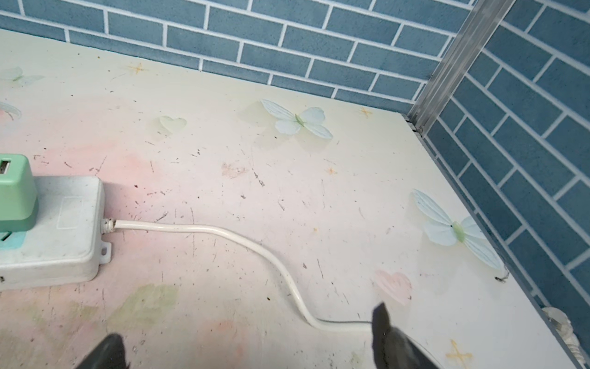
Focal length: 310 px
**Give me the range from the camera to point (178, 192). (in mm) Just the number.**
304

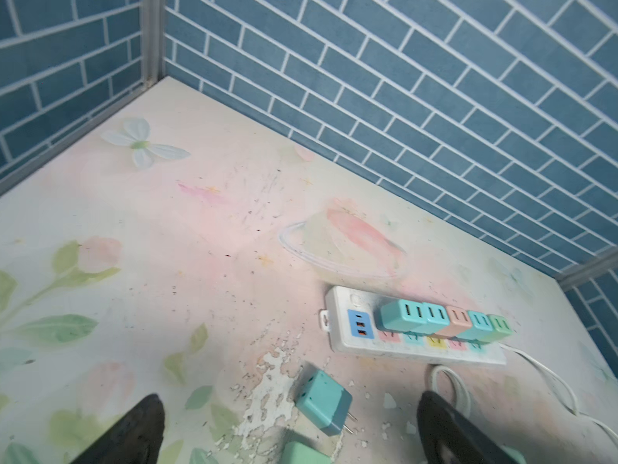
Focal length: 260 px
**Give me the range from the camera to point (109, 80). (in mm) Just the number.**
463

